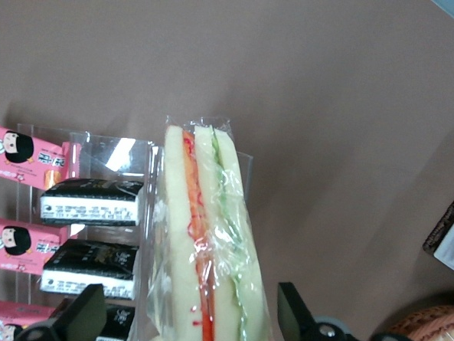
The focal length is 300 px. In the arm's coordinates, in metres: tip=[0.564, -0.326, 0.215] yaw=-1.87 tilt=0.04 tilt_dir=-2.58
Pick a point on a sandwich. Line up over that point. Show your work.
Sandwich: at (200, 252)
Going straight down, the gripper lands at: (193, 285)
Error right in the image ≈ 0.005 m
Error up in the image ≈ 0.019 m
Image right, in the arm's axes = (cos(yaw), sin(yaw)) = (cos(-1.87), sin(-1.87)) = (-0.295, -0.956)
Image up, in the arm's axes = (-sin(yaw), cos(yaw)) = (0.956, -0.295)
Move = error right × image right + error up × image up = 0.005 × (-0.295, -0.956) + 0.019 × (0.956, -0.295) = (0.017, -0.010) m
Goal = tip + move = (0.564, -0.326) + (0.017, -0.010) = (0.581, -0.336) m
Length of the move = √(0.017² + (-0.010)²) = 0.01972 m
Already lined up (within 0.02 m)? 0.01972 < 0.02, so yes
